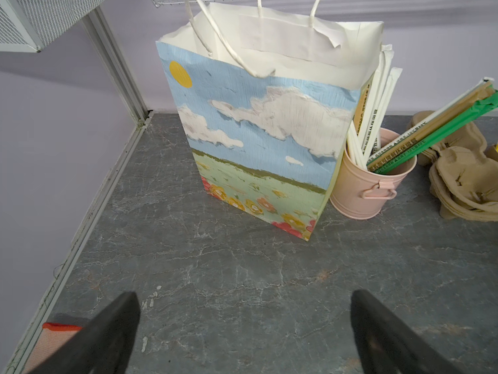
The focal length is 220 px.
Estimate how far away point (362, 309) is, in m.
0.09
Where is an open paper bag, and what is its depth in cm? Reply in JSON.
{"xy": [261, 138], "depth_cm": 25.1}
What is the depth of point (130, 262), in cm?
38.4
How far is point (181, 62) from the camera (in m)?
0.23
